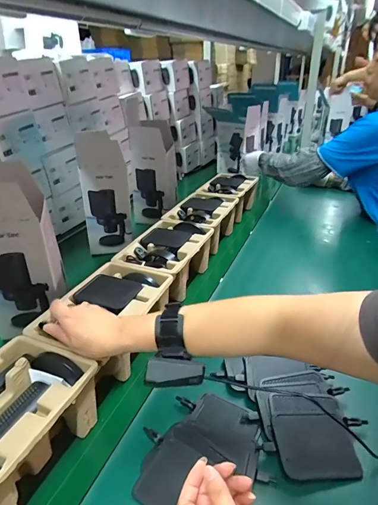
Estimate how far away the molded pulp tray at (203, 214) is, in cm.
94.8
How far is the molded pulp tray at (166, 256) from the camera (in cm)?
77.4
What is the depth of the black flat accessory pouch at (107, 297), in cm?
59.1
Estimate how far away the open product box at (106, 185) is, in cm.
89.5
